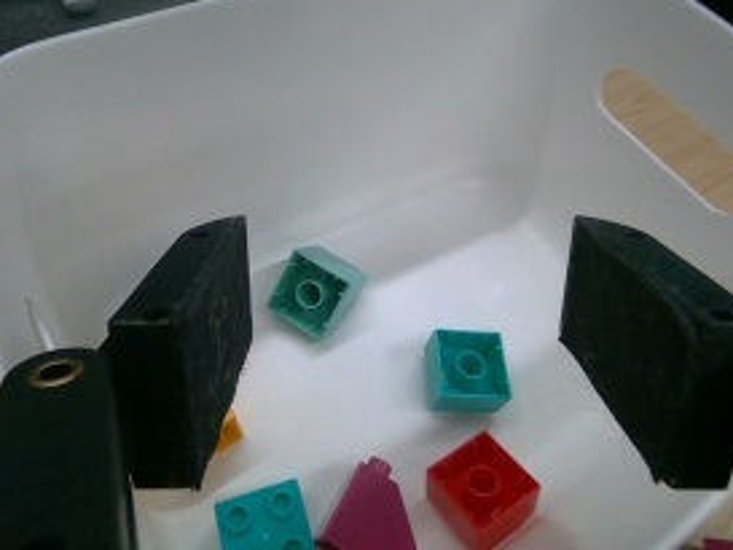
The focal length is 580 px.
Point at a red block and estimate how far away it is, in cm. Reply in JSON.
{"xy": [484, 489], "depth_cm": 22.3}
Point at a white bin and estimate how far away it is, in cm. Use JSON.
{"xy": [358, 105], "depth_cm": 25.7}
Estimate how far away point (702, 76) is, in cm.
23.2
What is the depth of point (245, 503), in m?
0.210
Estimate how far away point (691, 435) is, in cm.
7.3
